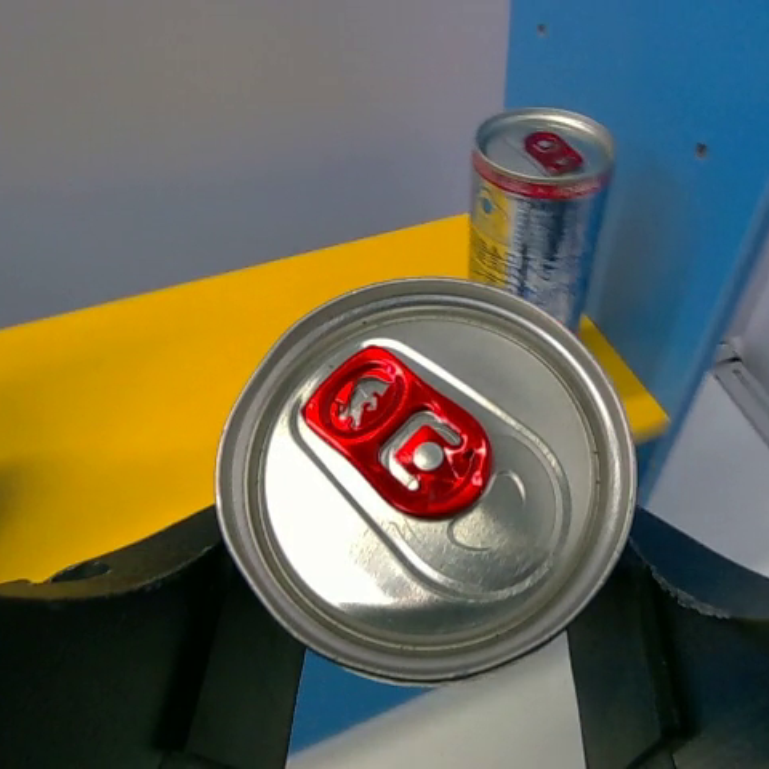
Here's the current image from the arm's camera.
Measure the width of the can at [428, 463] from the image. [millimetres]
Probably around 56 mm.

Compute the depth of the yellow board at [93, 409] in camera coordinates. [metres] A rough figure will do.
Depth: 0.31 m.

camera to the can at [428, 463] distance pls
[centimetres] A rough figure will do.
I'd say 8 cm.

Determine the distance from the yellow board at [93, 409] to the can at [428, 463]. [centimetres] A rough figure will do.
My estimate is 29 cm.

